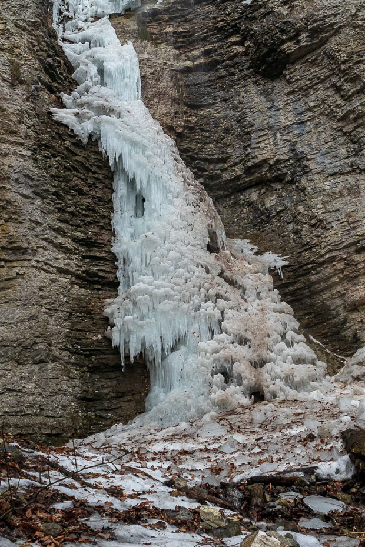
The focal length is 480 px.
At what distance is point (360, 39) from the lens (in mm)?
9044

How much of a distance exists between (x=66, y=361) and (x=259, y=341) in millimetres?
2990

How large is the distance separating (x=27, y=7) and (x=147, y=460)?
331 inches

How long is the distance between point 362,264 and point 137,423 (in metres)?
4.62

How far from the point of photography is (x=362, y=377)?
23.2ft

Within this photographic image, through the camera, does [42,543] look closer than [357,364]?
Yes

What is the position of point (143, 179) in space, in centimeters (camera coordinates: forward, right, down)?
(888, -73, -176)

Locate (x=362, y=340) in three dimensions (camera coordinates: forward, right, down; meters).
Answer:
(8.12, 3.02, 1.12)

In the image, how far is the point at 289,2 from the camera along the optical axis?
10.1 m

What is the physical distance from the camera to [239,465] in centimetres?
480

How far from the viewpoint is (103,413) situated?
7.14m

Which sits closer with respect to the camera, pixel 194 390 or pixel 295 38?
pixel 194 390

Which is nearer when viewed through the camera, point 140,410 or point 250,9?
point 140,410

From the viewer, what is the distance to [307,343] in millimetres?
8271

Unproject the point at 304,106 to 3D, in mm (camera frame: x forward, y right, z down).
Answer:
(9758, 2531, -3474)

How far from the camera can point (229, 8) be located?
1129cm

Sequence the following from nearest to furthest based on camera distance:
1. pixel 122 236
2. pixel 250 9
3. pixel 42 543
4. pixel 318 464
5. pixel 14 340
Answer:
pixel 42 543 < pixel 318 464 < pixel 14 340 < pixel 122 236 < pixel 250 9

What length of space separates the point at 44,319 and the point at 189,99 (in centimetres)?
671

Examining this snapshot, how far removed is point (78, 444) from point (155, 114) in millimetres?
7195

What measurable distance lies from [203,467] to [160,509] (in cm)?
146

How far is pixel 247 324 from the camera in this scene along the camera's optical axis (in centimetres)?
787

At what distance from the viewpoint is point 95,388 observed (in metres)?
7.21

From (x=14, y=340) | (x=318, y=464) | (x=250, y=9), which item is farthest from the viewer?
(x=250, y=9)
